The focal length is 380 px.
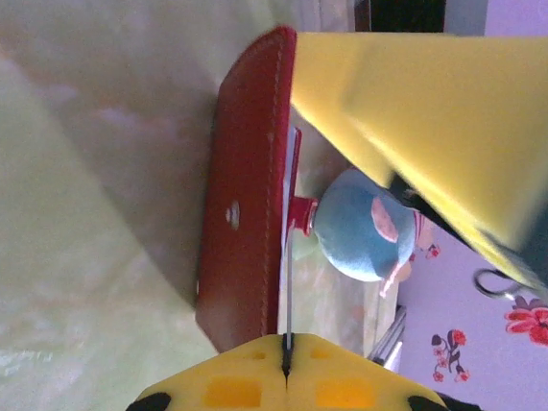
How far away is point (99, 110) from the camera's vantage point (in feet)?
0.41

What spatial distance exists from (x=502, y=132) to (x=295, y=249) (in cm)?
21.0

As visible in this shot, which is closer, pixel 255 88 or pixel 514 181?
pixel 514 181

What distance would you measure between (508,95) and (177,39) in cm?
12.7

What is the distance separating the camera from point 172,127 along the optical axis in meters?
0.15

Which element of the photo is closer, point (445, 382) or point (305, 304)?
point (305, 304)

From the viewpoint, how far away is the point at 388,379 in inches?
2.65

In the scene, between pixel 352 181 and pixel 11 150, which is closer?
pixel 11 150

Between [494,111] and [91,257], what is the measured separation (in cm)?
12.3

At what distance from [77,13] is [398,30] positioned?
0.638ft

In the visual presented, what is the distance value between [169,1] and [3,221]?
98 mm

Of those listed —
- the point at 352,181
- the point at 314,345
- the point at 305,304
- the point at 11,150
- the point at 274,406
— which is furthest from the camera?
the point at 305,304

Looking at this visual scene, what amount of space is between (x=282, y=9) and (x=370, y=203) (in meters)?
0.13

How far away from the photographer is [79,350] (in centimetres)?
12.8

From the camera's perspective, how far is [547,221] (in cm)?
6.2

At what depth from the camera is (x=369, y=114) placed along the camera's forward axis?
71 mm

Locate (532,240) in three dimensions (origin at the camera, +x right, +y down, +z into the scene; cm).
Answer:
(4.4, 0.6, 6.3)

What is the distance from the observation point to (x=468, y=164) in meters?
0.06

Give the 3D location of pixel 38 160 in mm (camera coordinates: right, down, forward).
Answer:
(-68, -13, 110)

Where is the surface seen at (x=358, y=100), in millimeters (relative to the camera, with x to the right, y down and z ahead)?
(16, -20, 71)

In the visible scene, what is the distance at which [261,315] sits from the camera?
0.11 meters

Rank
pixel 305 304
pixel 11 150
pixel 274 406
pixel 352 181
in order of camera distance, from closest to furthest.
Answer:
pixel 274 406 → pixel 11 150 → pixel 352 181 → pixel 305 304

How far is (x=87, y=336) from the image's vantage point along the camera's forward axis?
0.13 meters
